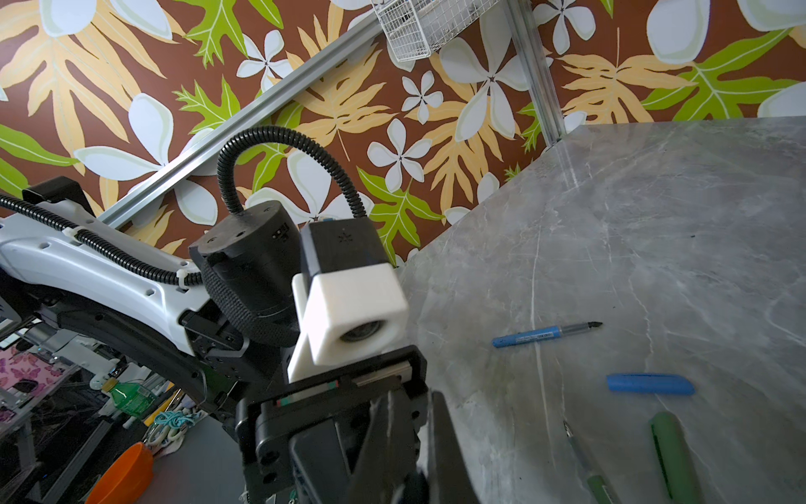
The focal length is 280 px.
When adding a border on one side to centre the blue cap seen at (625, 382), which side is left without a border, right or left? -> Left.
Hand placement for shoving the blue cap seen at (625, 382) toward the gripper: right or left side of it, from the camera's view? -> Right.
